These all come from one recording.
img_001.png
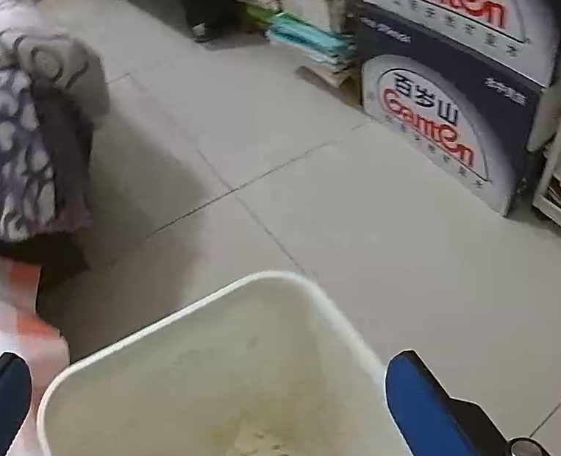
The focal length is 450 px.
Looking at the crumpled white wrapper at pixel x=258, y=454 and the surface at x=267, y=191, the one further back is the surface at x=267, y=191.
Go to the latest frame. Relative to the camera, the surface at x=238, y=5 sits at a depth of 114.4 cm.
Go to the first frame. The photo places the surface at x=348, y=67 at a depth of 85.1 cm.
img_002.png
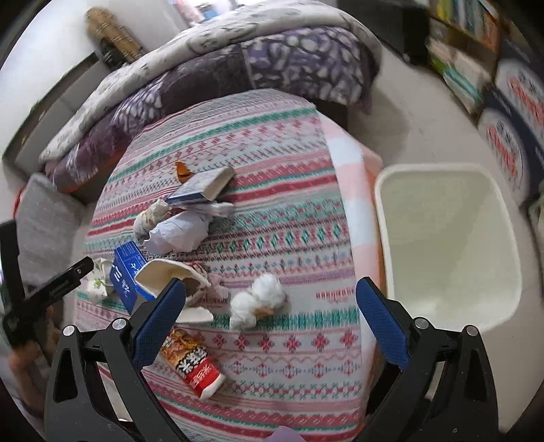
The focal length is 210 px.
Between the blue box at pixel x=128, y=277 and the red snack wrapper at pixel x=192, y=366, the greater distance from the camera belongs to the blue box.
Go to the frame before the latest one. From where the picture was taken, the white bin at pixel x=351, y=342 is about 29.0 cm away.
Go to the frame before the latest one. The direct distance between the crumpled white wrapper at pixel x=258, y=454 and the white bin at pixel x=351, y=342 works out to 22.8 cm.
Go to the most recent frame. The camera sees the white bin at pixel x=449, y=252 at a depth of 32.2 cm.
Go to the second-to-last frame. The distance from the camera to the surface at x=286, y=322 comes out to 35.2 cm.
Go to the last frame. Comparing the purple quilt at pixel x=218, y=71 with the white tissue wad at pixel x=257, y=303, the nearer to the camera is the white tissue wad.
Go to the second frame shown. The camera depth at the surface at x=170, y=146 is 38.0 cm.
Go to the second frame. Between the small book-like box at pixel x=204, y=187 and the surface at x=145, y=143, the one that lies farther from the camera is the surface at x=145, y=143.
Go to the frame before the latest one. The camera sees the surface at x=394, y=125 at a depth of 82.1 cm.
